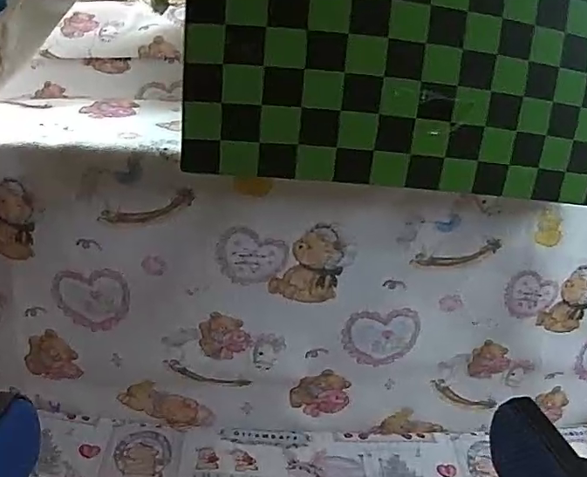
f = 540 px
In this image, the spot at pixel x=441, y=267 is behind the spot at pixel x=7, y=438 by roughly 6 inches.
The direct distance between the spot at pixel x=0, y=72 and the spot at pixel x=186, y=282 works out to 5 inches.
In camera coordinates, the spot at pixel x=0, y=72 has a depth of 7 inches.
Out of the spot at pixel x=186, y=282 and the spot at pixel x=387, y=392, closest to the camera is the spot at pixel x=186, y=282.
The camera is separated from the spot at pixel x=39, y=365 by 9 inches.
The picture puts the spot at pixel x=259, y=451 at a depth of 10 inches.
